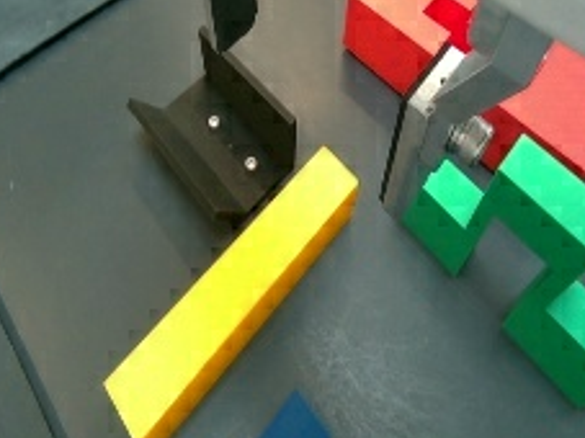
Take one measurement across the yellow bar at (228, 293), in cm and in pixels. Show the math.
Real span: about 4.9 cm
Edges: (207, 274), (262, 324)
Span in the image = sqrt((262 - 207)^2 + (324 - 274)^2) = 74 px
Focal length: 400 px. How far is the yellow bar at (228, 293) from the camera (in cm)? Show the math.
Depth = focal length * real span / span in the image = 400 * 4.9 / 74 = 26.5 cm
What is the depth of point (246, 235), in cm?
28.8
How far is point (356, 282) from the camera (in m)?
0.313
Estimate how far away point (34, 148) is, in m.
0.368
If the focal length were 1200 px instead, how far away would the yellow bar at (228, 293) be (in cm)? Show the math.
Depth = focal length * real span / span in the image = 1200 * 4.9 / 74 = 79.5 cm
